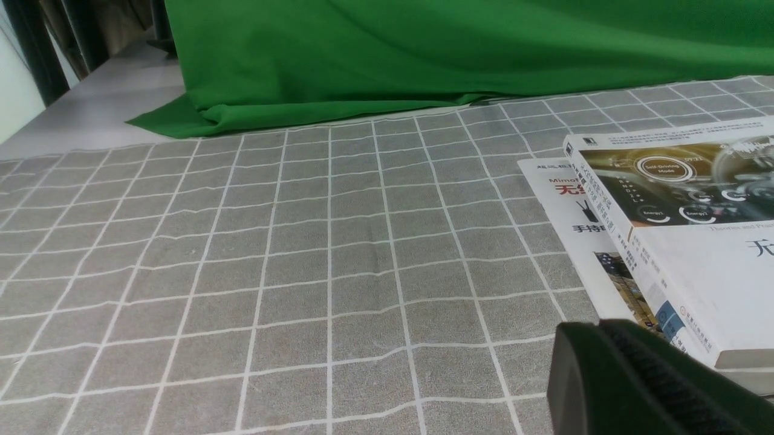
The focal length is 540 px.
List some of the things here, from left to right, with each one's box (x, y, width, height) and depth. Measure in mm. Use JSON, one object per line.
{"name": "green cloth", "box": [129, 0, 645, 138], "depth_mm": 573}
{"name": "white book", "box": [518, 158, 180, 197], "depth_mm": 339}
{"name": "white book", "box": [564, 117, 210, 259], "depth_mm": 339}

